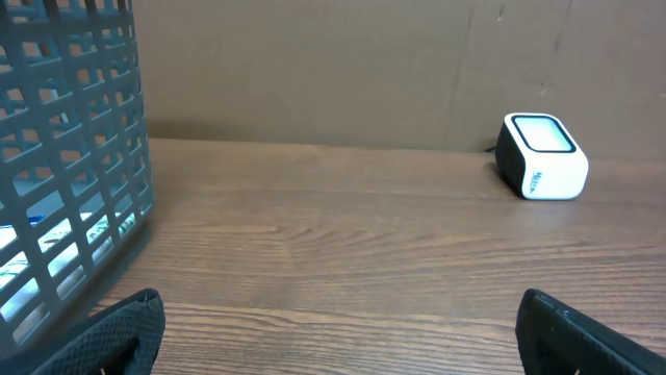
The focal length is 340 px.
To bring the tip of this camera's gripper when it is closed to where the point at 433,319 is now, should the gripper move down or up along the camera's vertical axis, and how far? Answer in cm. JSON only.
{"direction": "down", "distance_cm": 8.2}

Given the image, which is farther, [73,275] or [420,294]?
[420,294]

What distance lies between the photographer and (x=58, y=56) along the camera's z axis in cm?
22.3

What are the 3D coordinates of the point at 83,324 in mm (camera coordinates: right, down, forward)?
(-54, 29, 72)

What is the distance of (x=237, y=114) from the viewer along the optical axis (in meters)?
0.617

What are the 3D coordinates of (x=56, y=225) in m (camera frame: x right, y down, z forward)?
(-0.196, 0.026, 0.236)

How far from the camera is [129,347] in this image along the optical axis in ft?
0.266

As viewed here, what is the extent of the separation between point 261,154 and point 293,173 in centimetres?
9.0

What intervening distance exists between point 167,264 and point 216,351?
0.126 meters

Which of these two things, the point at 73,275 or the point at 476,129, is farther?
the point at 476,129

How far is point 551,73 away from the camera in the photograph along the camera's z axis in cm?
55.2

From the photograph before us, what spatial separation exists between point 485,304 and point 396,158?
316 mm

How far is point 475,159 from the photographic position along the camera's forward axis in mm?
587

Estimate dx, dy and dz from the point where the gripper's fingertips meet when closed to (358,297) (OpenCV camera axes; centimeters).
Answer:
(2.4, 6.9, 22.2)

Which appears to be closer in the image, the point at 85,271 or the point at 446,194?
the point at 85,271

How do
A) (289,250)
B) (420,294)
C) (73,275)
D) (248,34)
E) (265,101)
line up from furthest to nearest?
(265,101) > (248,34) > (289,250) > (420,294) > (73,275)

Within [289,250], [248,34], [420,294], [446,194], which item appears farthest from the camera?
[248,34]

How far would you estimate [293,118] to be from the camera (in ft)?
2.018

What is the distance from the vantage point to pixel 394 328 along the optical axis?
0.289m

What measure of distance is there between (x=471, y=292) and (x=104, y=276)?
36.1cm

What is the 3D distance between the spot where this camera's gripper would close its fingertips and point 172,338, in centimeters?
23.9

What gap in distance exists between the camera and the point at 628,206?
1.529ft

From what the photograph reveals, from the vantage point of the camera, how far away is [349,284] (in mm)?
330

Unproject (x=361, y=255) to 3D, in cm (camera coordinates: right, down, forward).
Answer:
(3.0, 7.4, 36.9)

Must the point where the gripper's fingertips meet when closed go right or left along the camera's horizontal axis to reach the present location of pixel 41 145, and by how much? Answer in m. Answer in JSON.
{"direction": "left", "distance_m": 0.190}

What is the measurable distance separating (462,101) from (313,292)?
0.434 meters

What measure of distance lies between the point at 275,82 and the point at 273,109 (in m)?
0.049
